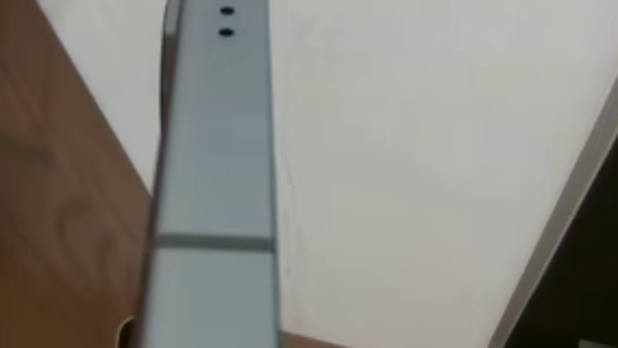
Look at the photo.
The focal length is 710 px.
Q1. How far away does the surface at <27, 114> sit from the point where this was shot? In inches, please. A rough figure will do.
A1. It's 18 inches away.

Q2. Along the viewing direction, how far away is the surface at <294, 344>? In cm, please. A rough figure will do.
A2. Approximately 105 centimetres.

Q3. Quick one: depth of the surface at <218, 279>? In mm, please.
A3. I'd estimate 76 millimetres.

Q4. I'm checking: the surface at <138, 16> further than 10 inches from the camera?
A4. yes

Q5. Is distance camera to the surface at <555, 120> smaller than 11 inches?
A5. no

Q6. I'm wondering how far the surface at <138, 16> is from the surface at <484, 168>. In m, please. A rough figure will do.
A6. My estimate is 0.26 metres.

